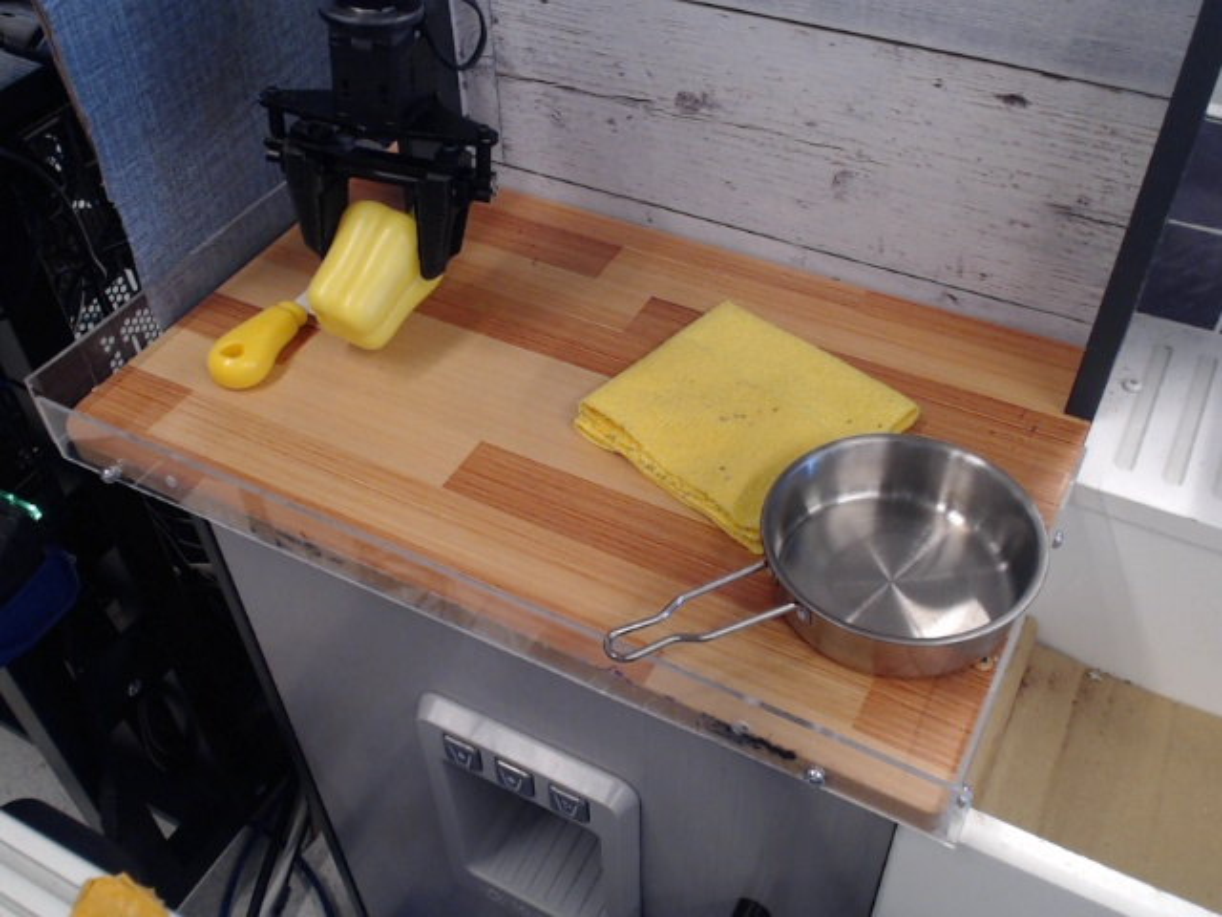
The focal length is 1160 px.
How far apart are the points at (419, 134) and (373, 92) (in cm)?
2.4
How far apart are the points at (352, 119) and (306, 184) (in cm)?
3.8
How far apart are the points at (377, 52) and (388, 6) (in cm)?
1.9
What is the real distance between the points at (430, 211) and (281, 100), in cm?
7.8
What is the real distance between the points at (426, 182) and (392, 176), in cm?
2.2
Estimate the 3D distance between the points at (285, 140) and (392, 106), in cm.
5.6
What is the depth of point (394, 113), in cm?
47.1
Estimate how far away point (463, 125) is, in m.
0.485
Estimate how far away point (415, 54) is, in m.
0.476
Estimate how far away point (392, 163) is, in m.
0.492
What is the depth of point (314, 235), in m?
0.514
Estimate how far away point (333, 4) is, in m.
0.449
